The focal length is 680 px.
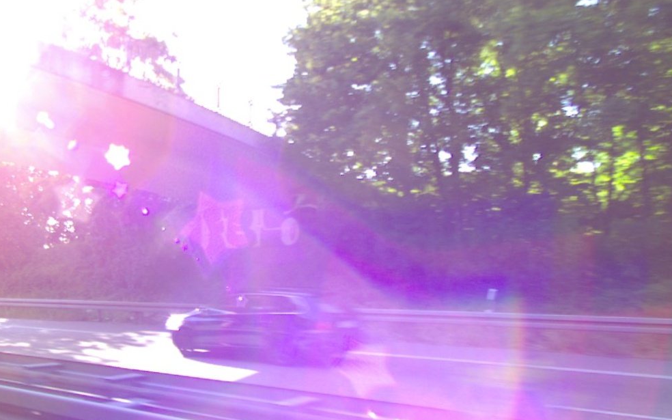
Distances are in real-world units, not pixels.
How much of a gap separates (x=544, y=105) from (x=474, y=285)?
541 centimetres

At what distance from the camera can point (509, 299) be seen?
20.5 meters

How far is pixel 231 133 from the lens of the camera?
1992cm

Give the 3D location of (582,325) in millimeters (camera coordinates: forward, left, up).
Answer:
(15652, -5146, -2428)

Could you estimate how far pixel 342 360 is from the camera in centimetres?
1229

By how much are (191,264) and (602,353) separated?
19.4m

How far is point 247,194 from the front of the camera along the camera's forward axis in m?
26.9

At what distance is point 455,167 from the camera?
69.5 ft

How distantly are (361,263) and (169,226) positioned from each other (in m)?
15.1

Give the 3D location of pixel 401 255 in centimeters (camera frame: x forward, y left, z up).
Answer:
(2232, -198, -141)

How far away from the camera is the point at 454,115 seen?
2022 centimetres

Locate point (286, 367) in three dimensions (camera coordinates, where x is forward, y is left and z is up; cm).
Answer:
(1285, 94, -289)

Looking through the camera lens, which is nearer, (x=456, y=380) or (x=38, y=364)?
(x=456, y=380)

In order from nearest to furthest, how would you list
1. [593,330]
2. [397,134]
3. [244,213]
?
1. [593,330]
2. [397,134]
3. [244,213]

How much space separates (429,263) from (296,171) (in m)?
5.39

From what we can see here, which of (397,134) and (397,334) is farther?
(397,134)

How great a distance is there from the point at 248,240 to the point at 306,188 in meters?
6.26

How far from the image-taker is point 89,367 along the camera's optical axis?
12349 mm

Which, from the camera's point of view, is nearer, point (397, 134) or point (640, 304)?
point (640, 304)

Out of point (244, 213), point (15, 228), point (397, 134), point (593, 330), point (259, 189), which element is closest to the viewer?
point (593, 330)

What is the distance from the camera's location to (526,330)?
53.3 ft

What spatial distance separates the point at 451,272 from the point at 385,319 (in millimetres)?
11609

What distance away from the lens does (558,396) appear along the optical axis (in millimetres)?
10194
